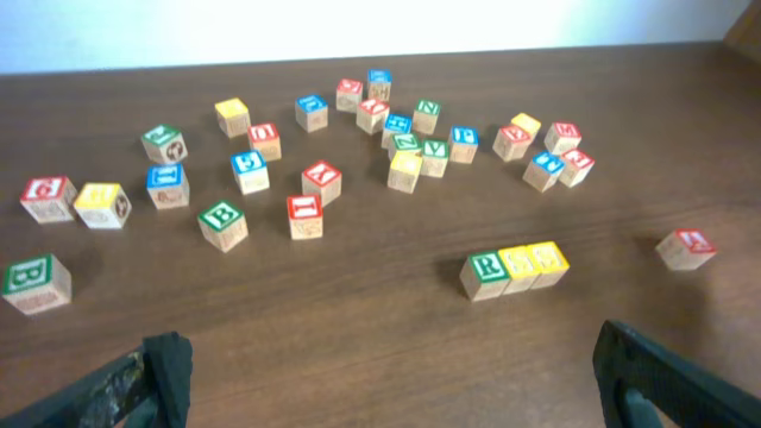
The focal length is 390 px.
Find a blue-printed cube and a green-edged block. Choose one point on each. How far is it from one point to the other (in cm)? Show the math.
Blue-printed cube: pixel (310, 105), depth ≈ 47.7 cm
Green-edged block: pixel (220, 215), depth ≈ 34.9 cm
Offset in the image plane ≈ 14.9 cm
Depth offset = 47.7 - 34.9 = 12.8 cm
Straight-line distance = √(offset in the image plane² + depth offset²) = √(14.9² + 12.8²) = 19.6 cm
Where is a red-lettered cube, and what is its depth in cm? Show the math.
Pixel: (49, 196)
Opposite edges: (47, 177), (50, 221)
Size in pixels = √((50 - 47)² + (221 - 177)²) = 44 px
Physical size ≈ 4.1 cm
Distance = focal length × physical size / size in pixels = 390 × 4.1 / 44 = 36.3 cm
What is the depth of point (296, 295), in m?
0.339
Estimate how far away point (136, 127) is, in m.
0.462
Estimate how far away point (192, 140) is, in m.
0.459
